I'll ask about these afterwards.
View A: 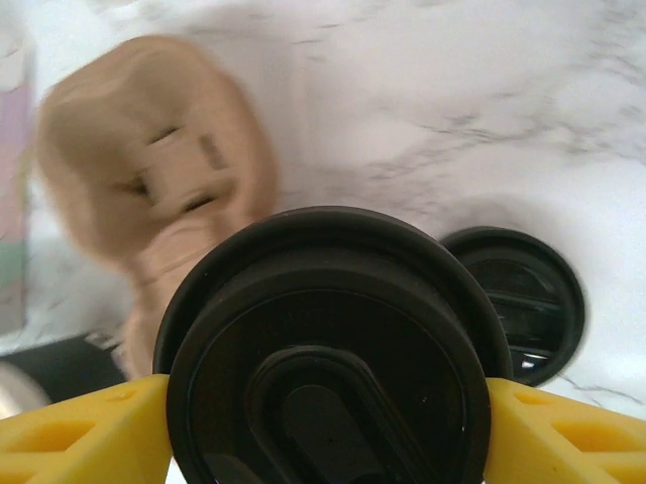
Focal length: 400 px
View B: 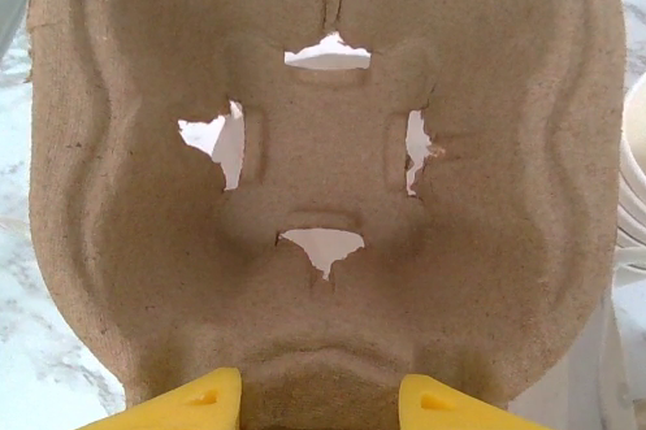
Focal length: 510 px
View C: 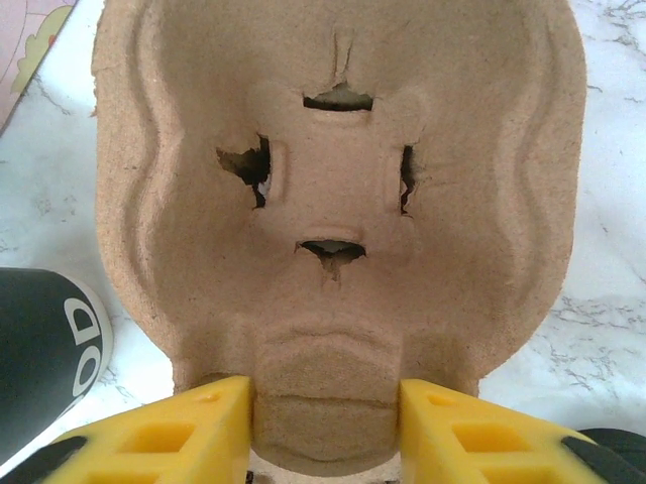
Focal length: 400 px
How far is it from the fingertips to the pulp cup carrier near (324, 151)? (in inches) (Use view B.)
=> Estimated at 2.5 inches.
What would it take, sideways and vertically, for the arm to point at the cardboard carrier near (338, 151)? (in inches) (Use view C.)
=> Needs 0.2 inches right and 1.7 inches up to point at the cardboard carrier near (338, 151).
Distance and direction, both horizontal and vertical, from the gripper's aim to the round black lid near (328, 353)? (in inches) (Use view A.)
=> 0.0 inches right and 0.7 inches up in the end effector's frame.
